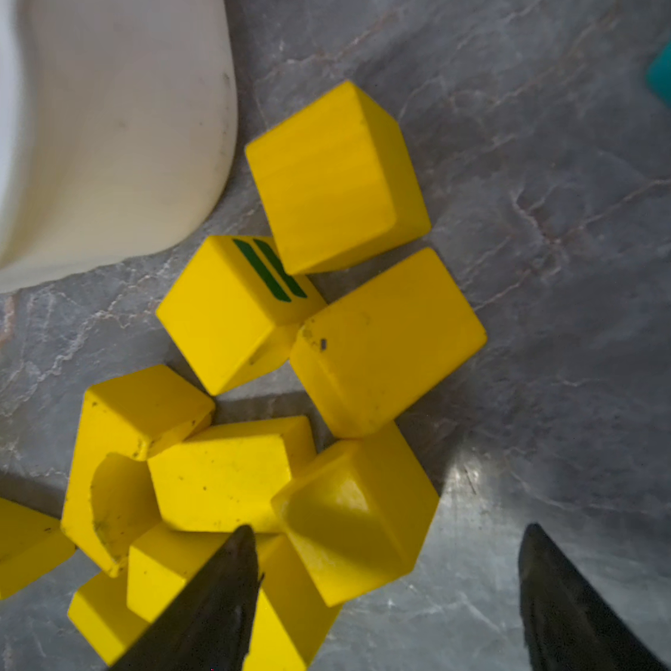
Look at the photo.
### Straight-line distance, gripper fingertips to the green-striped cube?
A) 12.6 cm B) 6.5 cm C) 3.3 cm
B)

